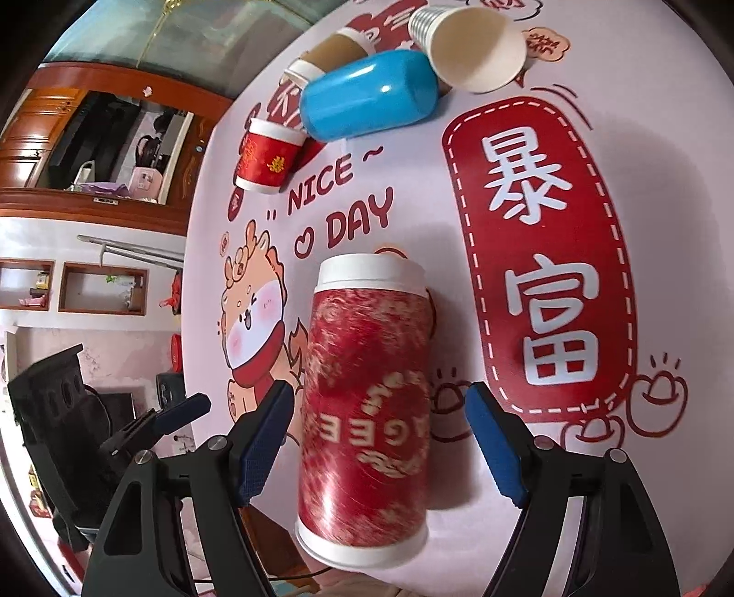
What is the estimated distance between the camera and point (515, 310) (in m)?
0.148

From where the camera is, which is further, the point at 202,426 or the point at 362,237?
the point at 202,426

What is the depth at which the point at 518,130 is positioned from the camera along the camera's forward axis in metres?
0.143

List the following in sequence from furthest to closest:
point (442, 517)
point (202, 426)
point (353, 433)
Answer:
1. point (202, 426)
2. point (442, 517)
3. point (353, 433)

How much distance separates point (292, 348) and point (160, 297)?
1639mm

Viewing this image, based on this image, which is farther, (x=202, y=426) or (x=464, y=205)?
(x=202, y=426)

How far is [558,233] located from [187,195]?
1.662m

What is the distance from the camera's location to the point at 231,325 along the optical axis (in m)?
0.356

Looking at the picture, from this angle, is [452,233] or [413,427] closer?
[413,427]

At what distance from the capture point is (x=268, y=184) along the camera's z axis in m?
0.266

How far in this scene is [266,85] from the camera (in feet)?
1.289

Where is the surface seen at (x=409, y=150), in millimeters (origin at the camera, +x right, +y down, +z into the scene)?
(23, -129, 194)

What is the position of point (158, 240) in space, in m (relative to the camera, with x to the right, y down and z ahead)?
(-1.210, -0.406, 1.154)

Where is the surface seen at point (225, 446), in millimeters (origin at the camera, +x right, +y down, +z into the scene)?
(-48, 41, 71)

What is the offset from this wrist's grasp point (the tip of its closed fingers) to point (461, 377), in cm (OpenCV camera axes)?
(4.9, 0.2, 3.8)

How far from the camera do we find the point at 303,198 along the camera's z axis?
0.269 metres

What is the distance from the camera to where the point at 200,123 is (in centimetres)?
120.1

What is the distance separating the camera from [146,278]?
125.1 centimetres

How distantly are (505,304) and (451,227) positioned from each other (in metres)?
0.061

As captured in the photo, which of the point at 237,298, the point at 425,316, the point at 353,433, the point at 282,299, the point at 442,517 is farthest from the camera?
the point at 237,298

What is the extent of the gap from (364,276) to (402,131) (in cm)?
15.1

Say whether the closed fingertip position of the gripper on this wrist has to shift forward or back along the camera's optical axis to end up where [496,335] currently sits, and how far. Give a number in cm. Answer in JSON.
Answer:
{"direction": "forward", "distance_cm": 2.6}

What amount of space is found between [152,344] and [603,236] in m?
1.910

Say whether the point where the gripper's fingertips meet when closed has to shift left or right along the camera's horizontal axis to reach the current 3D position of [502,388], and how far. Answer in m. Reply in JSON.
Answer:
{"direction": "right", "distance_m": 0.071}

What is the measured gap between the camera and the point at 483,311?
16.0 cm

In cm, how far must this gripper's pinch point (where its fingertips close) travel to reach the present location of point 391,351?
2.0

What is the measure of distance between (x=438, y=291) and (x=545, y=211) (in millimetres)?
86
